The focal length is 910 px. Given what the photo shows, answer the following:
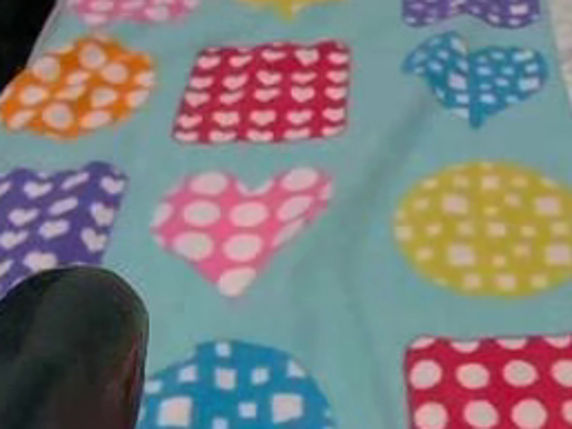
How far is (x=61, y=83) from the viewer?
0.777 m

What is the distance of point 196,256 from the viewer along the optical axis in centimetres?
61.7

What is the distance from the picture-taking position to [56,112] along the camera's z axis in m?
0.749

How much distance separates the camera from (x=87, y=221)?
25.39 inches

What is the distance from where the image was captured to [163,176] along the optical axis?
0.686 meters

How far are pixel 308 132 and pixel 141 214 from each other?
15.3 centimetres

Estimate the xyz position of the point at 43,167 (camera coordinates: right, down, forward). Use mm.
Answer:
(-180, -34, 695)

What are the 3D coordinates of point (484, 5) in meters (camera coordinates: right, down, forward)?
(0.193, -0.203, 0.869)

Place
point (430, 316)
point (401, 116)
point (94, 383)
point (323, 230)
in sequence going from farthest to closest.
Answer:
point (401, 116)
point (323, 230)
point (430, 316)
point (94, 383)

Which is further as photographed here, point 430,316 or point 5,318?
point 430,316

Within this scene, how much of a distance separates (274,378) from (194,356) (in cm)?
5.2

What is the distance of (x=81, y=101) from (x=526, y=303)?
0.403 metres

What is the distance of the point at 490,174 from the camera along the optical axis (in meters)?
0.670

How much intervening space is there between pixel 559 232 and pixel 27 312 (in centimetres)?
57.4

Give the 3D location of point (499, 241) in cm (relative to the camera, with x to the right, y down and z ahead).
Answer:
(14.8, 1.9, 61.3)

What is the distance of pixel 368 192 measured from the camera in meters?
0.658

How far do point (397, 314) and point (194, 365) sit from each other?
0.426 feet

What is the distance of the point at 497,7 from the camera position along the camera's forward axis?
86.5 cm

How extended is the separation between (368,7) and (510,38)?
0.141 meters

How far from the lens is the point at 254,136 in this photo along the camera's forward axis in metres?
0.720

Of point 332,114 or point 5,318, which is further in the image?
point 332,114

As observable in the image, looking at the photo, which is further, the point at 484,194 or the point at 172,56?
the point at 172,56

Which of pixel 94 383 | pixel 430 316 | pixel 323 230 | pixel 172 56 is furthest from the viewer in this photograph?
pixel 172 56
